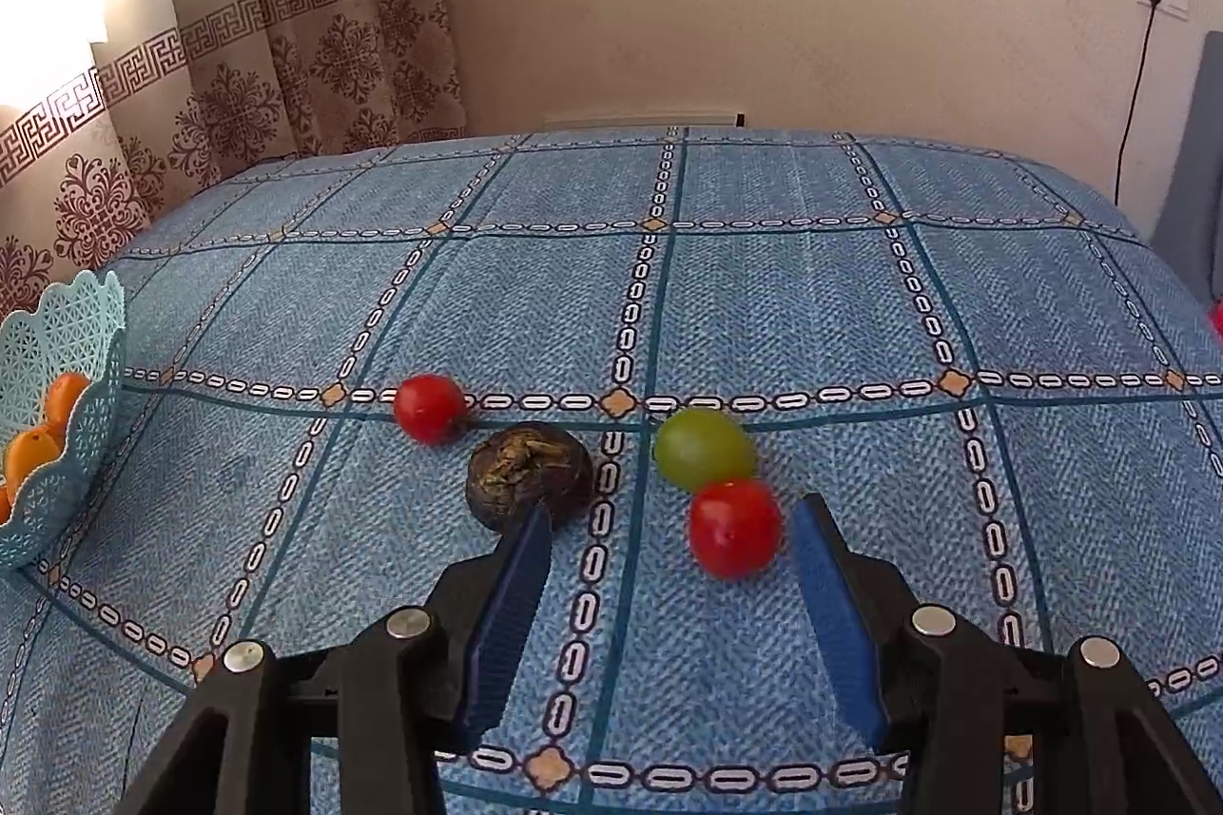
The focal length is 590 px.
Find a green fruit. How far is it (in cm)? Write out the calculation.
Position in the image: (700, 446)
Endpoints: (656, 459), (747, 435)
Size in pixels = sqrt((747 - 656)^2 + (459 - 435)^2) = 94 px
Physical size ≈ 2.9 cm
Distance from the camera = focal length * physical size / size in pixels = 590 * 2.9 / 94 = 18.2 cm
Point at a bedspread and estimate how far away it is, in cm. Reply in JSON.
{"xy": [942, 339], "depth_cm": 22.3}
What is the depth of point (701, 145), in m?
0.397
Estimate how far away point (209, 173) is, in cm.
49.0
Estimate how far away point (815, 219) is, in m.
0.307
